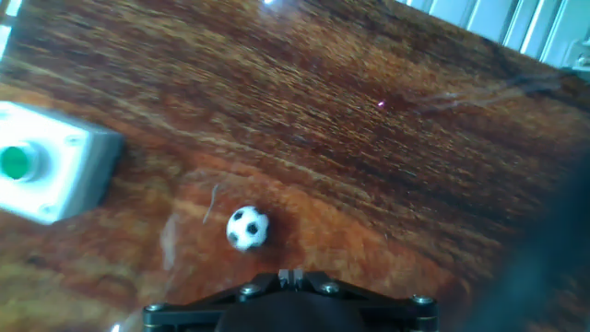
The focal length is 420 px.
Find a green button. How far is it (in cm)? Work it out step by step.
Position in the image: (15, 160)
Edges: (16, 147), (16, 179)
Apparent span = 179 − 147 = 32 px
Actual span ≈ 2.2 cm
Distance = focal length × actual span ÷ apparent span = 420 × 2.2 ÷ 32 = 28.9 cm
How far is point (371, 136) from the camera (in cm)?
38.5
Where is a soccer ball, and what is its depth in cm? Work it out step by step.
Position in the image: (246, 230)
Edges: (247, 207), (247, 249)
Apparent span = 249 − 207 = 42 px
Actual span ≈ 3.5 cm
Distance = focal length × actual span ÷ apparent span = 420 × 3.5 ÷ 42 = 35.0 cm
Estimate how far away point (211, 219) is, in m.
0.38
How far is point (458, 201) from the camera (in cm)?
39.1
